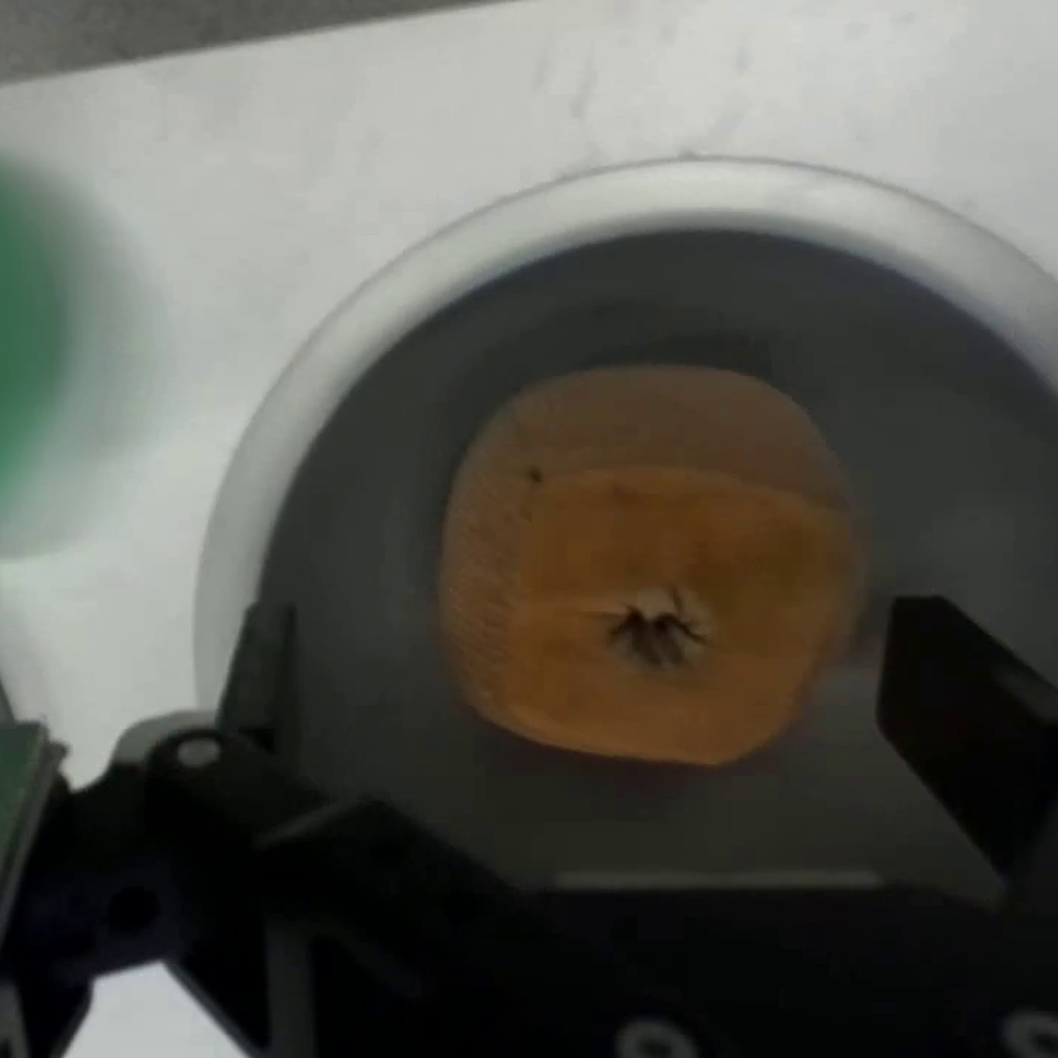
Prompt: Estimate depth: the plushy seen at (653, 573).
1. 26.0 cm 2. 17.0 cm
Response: 2

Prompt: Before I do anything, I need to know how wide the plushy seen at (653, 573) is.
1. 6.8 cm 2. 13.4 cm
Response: 1

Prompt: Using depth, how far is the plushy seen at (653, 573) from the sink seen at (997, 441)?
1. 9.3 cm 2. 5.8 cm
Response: 2

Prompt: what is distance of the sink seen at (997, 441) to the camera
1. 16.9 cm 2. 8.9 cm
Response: 1

